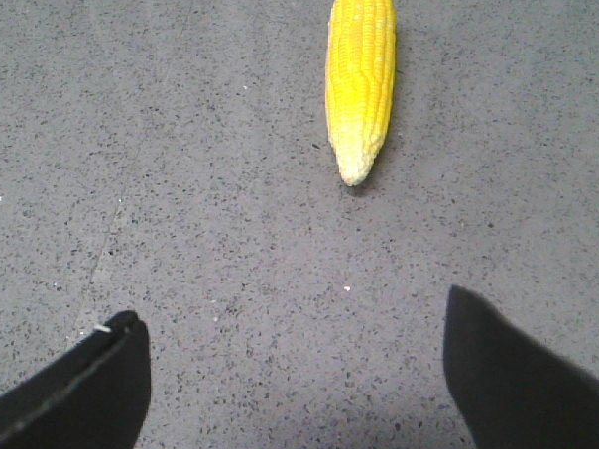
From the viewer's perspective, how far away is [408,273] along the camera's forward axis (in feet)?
0.956

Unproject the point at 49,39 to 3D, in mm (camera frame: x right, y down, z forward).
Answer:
(-210, -156, 405)

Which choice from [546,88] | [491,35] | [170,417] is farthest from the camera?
[491,35]

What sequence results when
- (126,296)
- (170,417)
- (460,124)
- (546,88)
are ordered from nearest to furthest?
(170,417)
(126,296)
(460,124)
(546,88)

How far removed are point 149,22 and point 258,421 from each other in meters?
0.344

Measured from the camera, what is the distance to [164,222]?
1.005 ft

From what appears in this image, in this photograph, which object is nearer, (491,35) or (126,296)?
(126,296)

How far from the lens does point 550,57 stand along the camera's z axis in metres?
0.406

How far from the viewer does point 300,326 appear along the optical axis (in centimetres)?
27.1

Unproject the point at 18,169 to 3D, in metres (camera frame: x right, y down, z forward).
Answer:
(-0.188, -0.037, 0.325)

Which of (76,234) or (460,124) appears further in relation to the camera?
(460,124)

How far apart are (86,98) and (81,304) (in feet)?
0.563

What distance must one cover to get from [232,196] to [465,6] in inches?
11.56

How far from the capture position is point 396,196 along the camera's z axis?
322 mm

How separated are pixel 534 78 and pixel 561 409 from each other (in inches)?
14.91

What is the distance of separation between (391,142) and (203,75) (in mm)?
157

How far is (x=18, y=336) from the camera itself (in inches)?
10.40

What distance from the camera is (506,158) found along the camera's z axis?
0.343 m

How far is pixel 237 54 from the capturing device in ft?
1.314

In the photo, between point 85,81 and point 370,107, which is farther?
point 85,81

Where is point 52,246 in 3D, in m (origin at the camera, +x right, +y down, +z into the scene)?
(-0.149, 0.013, 0.295)

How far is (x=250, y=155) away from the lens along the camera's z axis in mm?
339

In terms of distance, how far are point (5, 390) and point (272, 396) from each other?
5.31 inches
